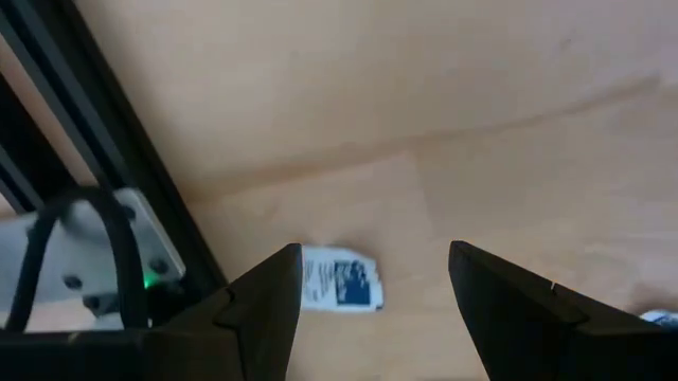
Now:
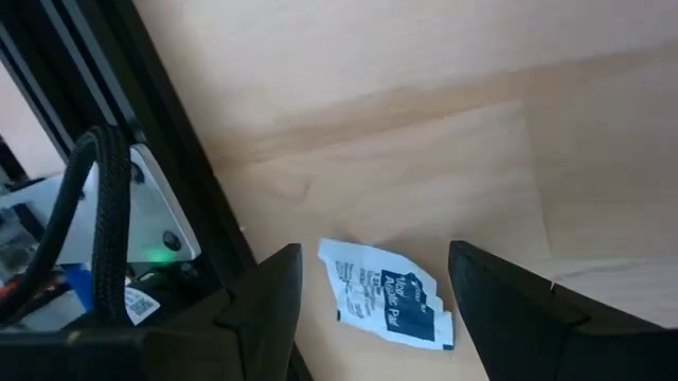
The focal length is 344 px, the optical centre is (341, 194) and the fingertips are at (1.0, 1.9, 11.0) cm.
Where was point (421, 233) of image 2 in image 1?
[358, 231]
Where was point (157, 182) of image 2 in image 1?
[150, 217]
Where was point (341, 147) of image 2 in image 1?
[300, 180]
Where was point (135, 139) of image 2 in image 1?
[123, 182]
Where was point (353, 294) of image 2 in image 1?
[312, 283]
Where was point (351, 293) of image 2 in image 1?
[310, 283]
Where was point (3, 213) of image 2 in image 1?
out of view
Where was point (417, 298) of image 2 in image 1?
[359, 277]
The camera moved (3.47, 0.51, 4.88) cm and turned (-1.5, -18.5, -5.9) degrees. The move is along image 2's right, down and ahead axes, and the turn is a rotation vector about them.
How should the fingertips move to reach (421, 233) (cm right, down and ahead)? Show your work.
Match in image 1: (358, 231)
Lens distortion: small
Corrected for the turn = (358, 231) rotated by (1.5, 18.5, 5.9) degrees = (471, 232)
Disparity in x = 471 - 421 = 50 px
Pixels from centre = 471 - 341 = 130 px
Depth = (focal length · move right - pixels from centre · move ahead) / disparity = (344 · 3.47 - 130 · 4.88) / 50 = (1193.68 - 634.4) / 50 = 559.28 / 50 = 11.2 cm
Right of the camera = (x - centre x) · depth / focal length = (421 - 341) · 11.2 / 344 = 2.6 cm
Down from the camera = (y - centre y) · depth / focal length = (233 - 194) · 11.2 / 344 = 1.3 cm
From the fingertips = (right, down, depth) - fingertips = (2.6, 1.3, 11.2) - (1.0, 1.9, 11.0) = (1.6, -0.6, 0.2) cm
Would the fingertips close on that exact spot? yes
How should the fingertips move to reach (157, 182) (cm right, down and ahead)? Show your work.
Match in image 1: (150, 217)
Lens distortion: small
Corrected for the turn = (150, 217) rotated by (1.5, 18.5, 5.9) degrees = (276, 194)
Disparity in x = 276 - 157 = 119 px
Pixels from centre = 276 - 341 = -65 px
Depth = (focal length · move right - pixels from centre · move ahead) / disparity = (344 · 3.47 - (-65) · 4.88) / 119 = (1193.68 - (-317.2)) / 119 = 1510.88 / 119 = 12.7 cm
Right of the camera = (x - centre x) · depth / focal length = (157 - 341) · 12.7 / 344 = -6.8 cm
Down from the camera = (y - centre y) · depth / focal length = (182 - 194) · 12.7 / 344 = -0.4 cm
From the fingertips = (right, down, depth) - fingertips = (-6.8, -0.4, 12.7) - (1.0, 1.9, 11.0) = (-7.8, -2.3, 1.7) cm
Would the fingertips close on that exact spot? no
